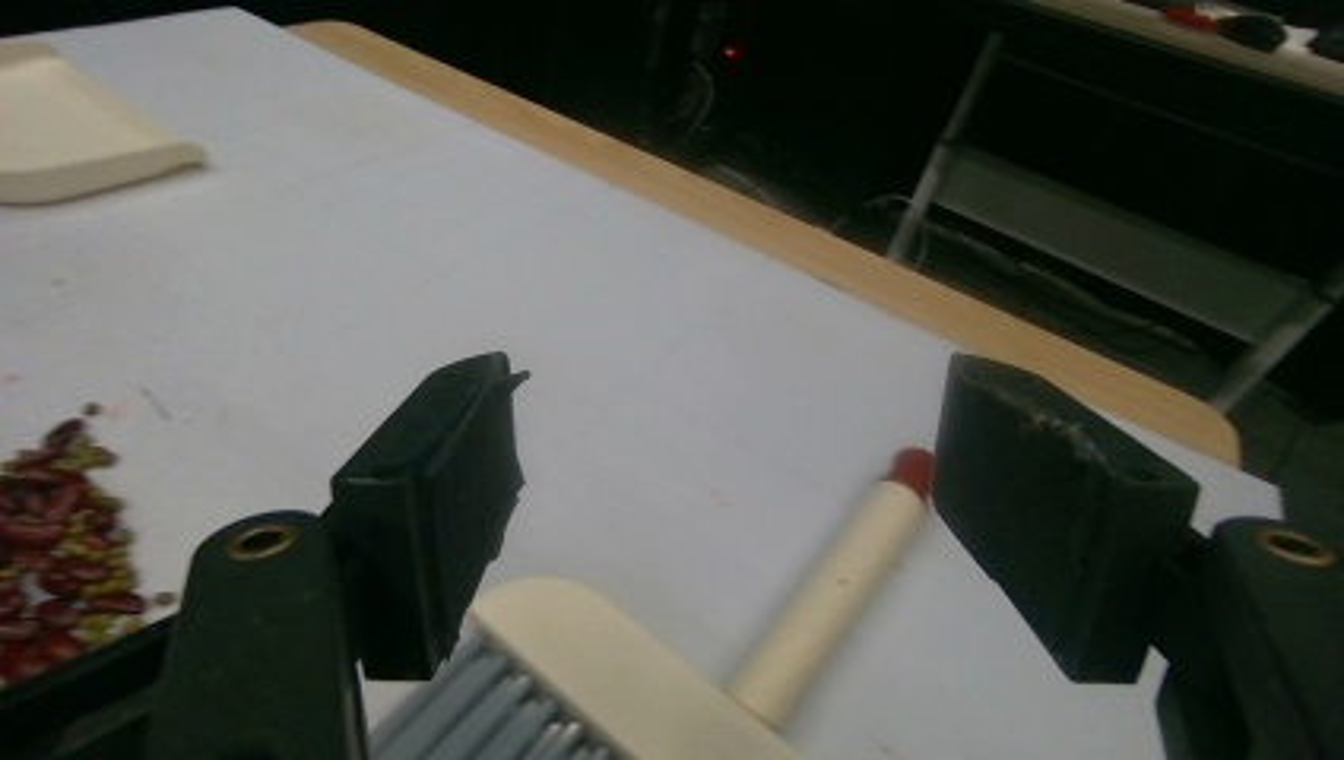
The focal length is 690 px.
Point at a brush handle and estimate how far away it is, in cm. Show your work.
Location: (771, 682)
Endpoints: (810, 576), (860, 610)
Size in pixels = √((860 - 810)² + (610 - 576)²) = 60 px
Physical size ≈ 2.1 cm
Distance from the camera = focal length · physical size / size in pixels = 690 · 2.1 / 60 = 24.1 cm
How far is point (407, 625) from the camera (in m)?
0.071
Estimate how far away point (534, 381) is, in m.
0.308
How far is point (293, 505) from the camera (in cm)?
24.0
